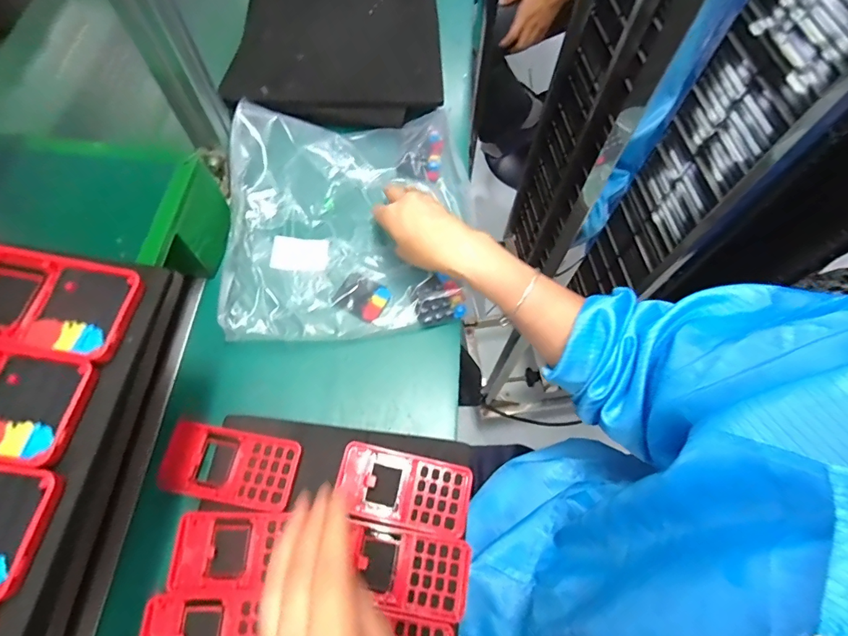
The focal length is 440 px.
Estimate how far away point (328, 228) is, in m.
0.472
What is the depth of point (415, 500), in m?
0.399
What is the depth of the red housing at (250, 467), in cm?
41.4
